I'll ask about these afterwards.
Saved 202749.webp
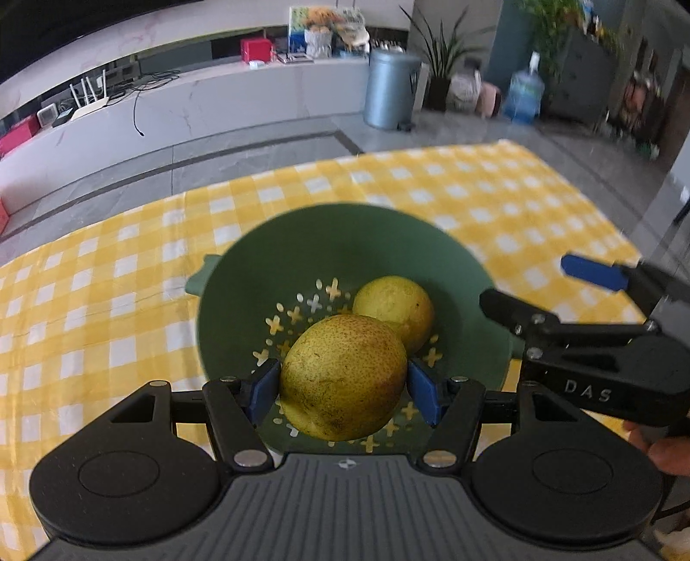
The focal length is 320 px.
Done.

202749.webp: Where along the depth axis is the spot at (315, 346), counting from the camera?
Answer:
approximately 13.3cm
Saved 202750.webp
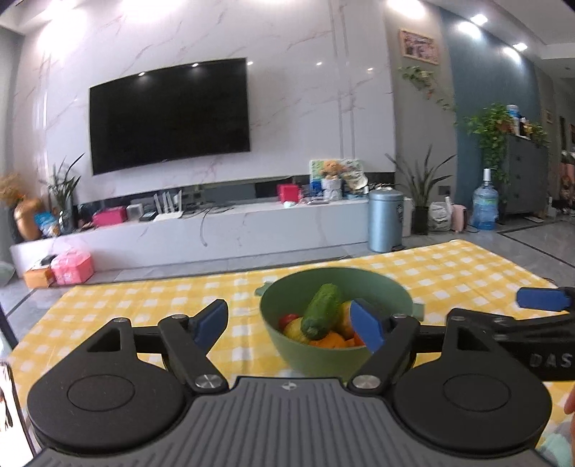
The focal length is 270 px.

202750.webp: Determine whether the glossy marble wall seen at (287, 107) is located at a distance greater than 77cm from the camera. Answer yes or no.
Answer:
yes
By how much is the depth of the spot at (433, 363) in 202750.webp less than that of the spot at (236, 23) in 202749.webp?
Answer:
105.4cm
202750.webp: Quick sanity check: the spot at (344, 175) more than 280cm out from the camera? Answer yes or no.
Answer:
no
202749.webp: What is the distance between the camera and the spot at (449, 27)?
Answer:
approximately 147.2cm
